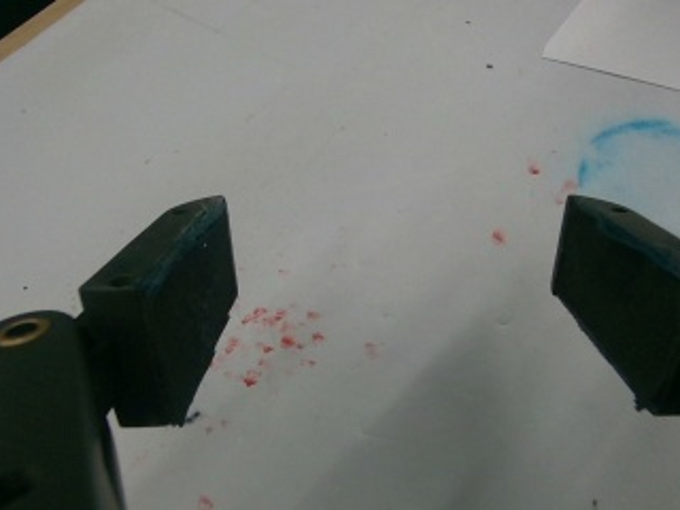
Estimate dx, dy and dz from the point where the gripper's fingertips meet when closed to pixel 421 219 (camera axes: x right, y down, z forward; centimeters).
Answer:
(1.7, -0.8, 5.5)

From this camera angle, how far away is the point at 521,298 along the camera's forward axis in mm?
136

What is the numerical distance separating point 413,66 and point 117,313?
0.171m

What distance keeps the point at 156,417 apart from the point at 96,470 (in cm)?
3.0

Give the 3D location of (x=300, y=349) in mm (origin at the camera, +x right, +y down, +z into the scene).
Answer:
(-13, 31, 152)

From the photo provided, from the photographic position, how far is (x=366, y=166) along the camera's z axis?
0.182m

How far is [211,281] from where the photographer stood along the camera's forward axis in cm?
9.9

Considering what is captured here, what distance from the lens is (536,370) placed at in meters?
0.125

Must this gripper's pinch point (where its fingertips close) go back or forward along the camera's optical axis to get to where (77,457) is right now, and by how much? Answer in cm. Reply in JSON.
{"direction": "back", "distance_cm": 5.4}

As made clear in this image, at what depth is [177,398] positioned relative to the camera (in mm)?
83

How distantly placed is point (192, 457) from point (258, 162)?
0.119 meters

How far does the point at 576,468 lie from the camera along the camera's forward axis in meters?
0.111

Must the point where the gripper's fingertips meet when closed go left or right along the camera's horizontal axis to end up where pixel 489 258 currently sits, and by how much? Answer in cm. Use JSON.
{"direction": "right", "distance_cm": 3.6}

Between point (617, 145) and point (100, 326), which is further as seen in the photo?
point (617, 145)

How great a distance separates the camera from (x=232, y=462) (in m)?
0.141

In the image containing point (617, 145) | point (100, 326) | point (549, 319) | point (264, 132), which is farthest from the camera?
point (264, 132)

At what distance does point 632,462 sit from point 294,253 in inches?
4.75

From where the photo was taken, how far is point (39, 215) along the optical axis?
9.18 inches

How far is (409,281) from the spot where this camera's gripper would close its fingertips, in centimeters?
4.8

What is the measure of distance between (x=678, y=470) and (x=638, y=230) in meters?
0.065

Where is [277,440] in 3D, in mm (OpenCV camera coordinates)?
(-19, 56, 139)

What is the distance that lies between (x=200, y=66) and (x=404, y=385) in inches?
8.22

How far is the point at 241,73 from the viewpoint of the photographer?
0.242 meters

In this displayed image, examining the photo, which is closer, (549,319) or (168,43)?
(549,319)

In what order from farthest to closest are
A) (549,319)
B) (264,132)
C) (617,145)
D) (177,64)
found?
(177,64), (264,132), (617,145), (549,319)

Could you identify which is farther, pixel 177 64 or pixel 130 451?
pixel 177 64

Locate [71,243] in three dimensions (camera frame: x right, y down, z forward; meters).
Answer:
(-0.121, -0.005, 0.215)
